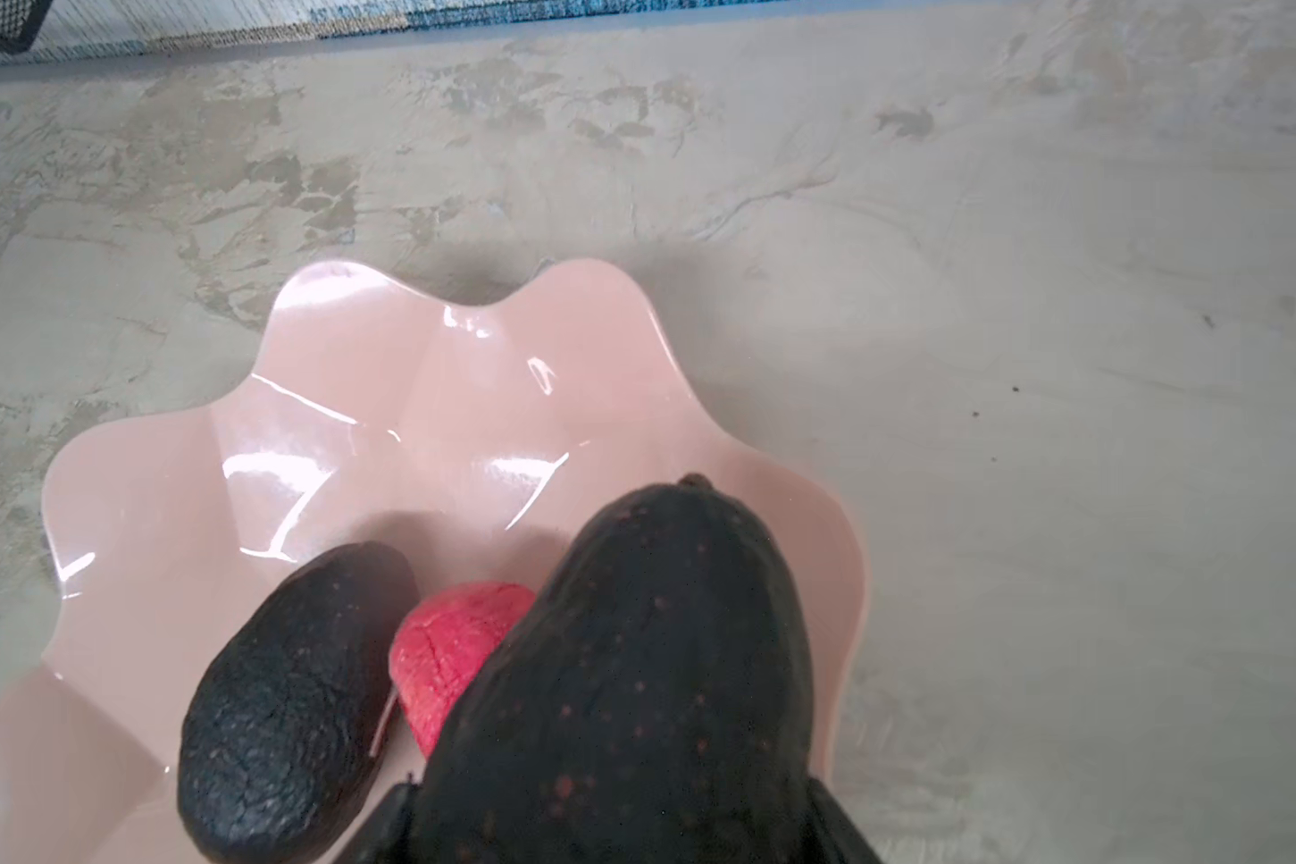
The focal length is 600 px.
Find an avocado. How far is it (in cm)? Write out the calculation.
Position in the image: (287, 708)
Endpoints: (201, 680), (380, 726)
Span in the image = √((380 − 201)² + (726 − 680)²) = 185 px
Physical span ≈ 5.0 cm
Depth = focal length × physical span ÷ span in the image = 600 × 5.0 ÷ 185 = 16.2 cm
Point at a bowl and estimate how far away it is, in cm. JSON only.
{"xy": [430, 426], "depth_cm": 21.5}
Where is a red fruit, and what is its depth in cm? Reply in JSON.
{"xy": [460, 624], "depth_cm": 16.2}
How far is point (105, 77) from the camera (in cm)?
38.6
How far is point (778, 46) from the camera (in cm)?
28.7
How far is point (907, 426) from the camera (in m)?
0.21
